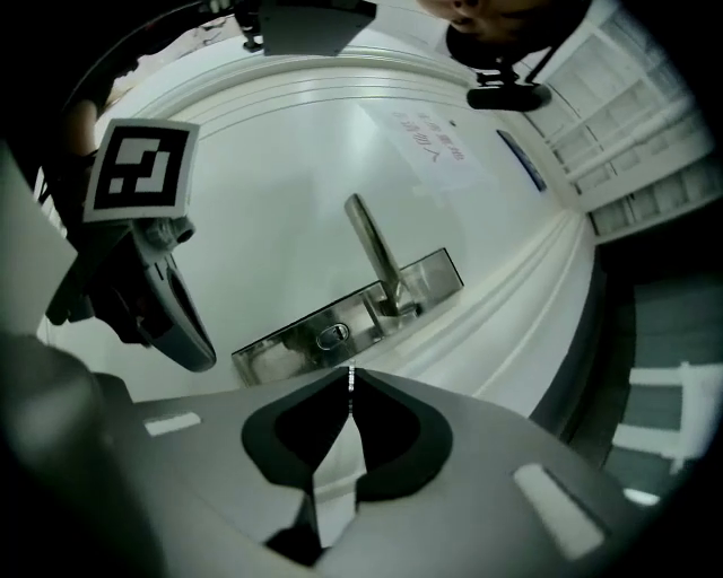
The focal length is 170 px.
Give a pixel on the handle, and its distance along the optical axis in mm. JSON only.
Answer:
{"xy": [372, 248], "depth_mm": 164}

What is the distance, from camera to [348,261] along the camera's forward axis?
0.228m

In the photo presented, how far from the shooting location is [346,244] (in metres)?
0.230

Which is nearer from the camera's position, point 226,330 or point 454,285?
point 226,330

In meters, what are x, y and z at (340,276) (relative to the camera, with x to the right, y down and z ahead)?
(-0.026, -0.012, 0.222)

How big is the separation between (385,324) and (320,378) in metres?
0.127

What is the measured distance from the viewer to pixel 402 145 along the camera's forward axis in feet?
0.911

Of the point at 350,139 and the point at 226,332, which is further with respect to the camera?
the point at 350,139

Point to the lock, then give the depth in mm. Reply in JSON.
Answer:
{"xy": [331, 335], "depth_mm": 195}

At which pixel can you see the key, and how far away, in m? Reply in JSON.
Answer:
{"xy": [351, 378], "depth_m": 0.098}

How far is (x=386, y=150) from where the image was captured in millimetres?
269

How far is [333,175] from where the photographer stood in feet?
0.796

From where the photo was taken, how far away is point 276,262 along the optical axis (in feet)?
0.686

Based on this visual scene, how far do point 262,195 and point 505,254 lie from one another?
1.451 ft

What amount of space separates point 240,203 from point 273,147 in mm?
128

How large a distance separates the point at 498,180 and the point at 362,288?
449 mm

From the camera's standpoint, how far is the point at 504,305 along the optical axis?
0.214 meters

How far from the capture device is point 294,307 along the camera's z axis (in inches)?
8.06

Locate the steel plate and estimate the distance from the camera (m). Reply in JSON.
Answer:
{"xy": [271, 344], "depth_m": 0.182}

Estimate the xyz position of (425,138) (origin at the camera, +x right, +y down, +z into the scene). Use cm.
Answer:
(14.1, -32.0, 29.1)
